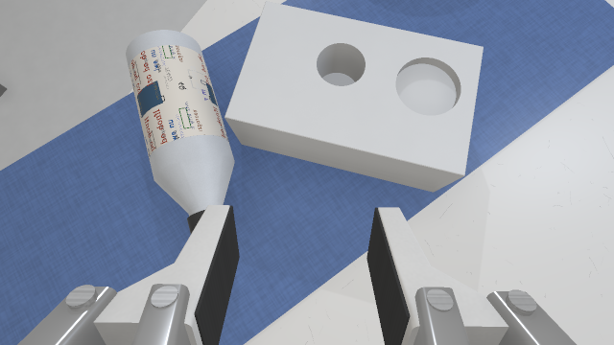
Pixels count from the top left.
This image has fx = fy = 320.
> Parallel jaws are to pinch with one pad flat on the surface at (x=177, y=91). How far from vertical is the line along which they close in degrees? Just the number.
19
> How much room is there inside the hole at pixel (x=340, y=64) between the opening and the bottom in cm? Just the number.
4
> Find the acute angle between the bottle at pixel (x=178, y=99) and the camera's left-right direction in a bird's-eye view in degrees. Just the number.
71
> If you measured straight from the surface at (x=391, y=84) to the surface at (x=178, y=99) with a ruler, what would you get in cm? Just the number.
16
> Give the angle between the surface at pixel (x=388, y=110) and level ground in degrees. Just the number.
0
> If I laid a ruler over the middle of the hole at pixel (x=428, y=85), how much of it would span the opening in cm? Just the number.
5
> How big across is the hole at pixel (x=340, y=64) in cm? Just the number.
4
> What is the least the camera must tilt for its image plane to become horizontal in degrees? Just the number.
15
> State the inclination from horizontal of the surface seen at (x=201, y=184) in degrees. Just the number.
35
